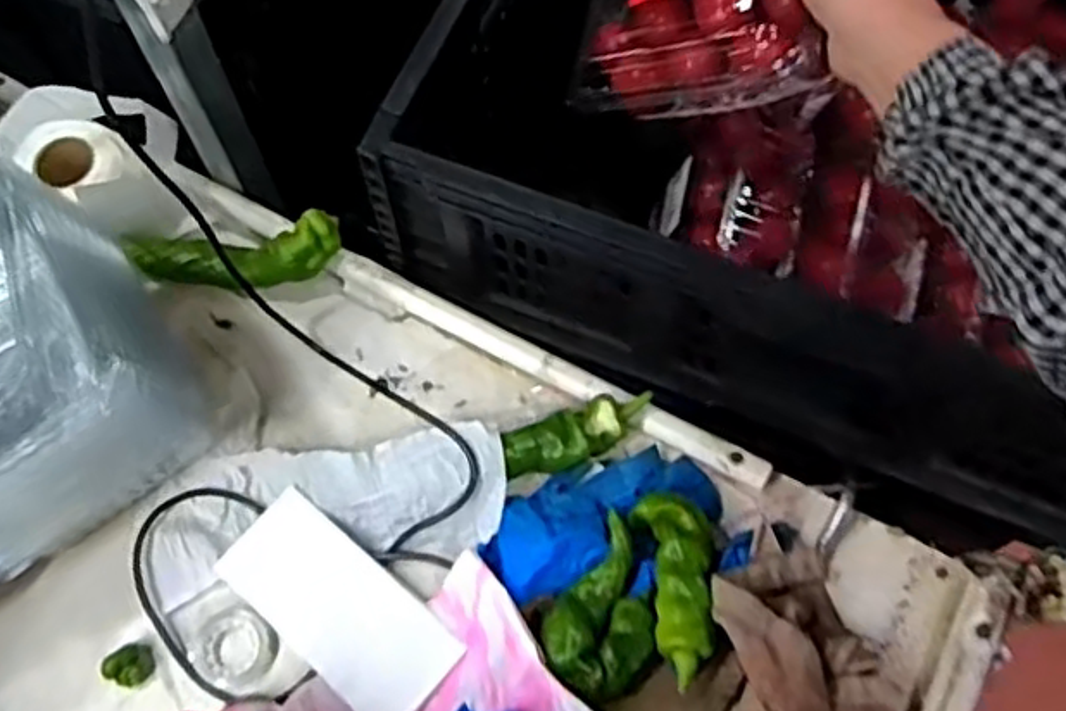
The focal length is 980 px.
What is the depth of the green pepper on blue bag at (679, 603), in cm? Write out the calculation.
Edges: (650, 492), (687, 689)
Actual span: about 12.1 cm
Span in pixels = sqrt((687 - 650)^2 + (689 - 492)^2) = 200 px
Depth = focal length * actual span / span in pixels = 980 * 12.1 / 200 = 59.3 cm
